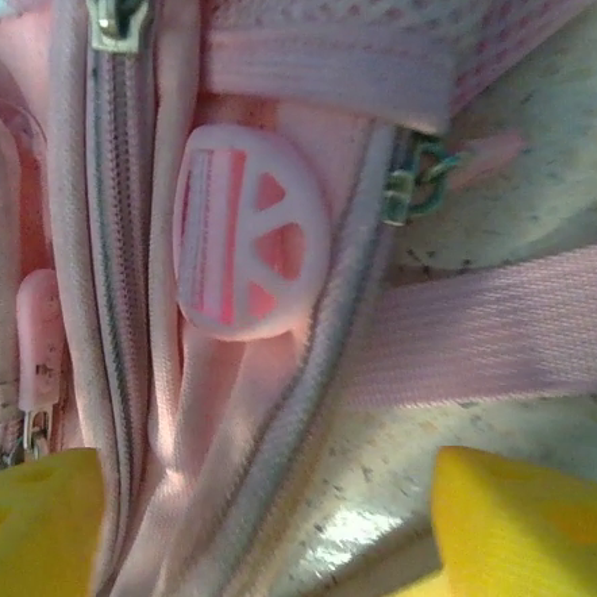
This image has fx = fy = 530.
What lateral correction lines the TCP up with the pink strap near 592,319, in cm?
right by 5.9 cm
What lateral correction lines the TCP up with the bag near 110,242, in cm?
left by 2.9 cm
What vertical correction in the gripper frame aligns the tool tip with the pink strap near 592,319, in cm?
up by 2.3 cm
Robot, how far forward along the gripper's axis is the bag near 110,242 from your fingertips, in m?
0.021 m
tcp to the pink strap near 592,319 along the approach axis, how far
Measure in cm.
1.5 cm
